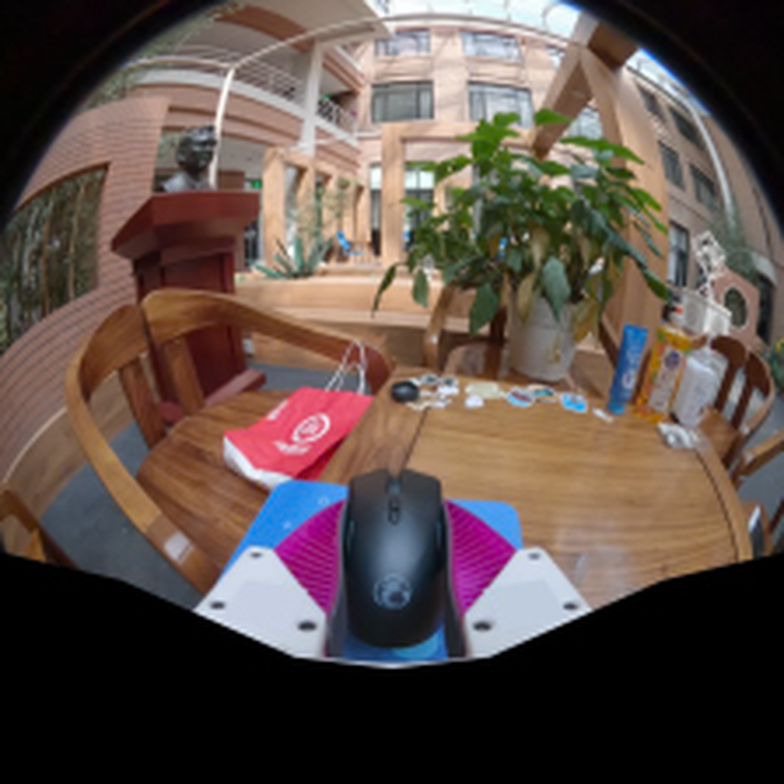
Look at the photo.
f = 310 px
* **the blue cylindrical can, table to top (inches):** 6.0
